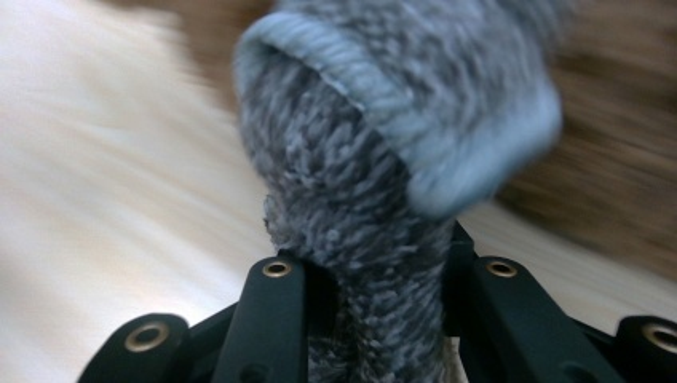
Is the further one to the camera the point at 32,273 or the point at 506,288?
the point at 32,273

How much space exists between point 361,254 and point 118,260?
4.88 inches

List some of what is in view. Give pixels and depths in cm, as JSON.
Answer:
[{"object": "grey knit sock", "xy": [384, 160], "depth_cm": 6.3}]

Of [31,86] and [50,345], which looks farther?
[31,86]

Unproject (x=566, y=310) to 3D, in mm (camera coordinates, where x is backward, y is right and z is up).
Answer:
(-123, 81, -43)

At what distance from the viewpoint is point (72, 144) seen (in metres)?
0.171

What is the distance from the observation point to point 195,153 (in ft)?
0.530

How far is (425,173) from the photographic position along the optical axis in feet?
0.207

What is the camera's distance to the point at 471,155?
6.2cm

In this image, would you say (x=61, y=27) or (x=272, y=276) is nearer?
(x=272, y=276)

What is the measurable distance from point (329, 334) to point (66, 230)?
5.52 inches

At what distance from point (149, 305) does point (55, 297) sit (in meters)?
0.042

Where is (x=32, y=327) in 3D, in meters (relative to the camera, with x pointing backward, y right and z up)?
(-0.138, -0.122, -0.055)

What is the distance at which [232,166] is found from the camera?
15.7 centimetres

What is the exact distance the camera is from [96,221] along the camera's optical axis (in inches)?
6.05

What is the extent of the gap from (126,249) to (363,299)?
120 millimetres

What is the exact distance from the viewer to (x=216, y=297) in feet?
0.445

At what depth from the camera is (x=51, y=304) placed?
14.1 centimetres
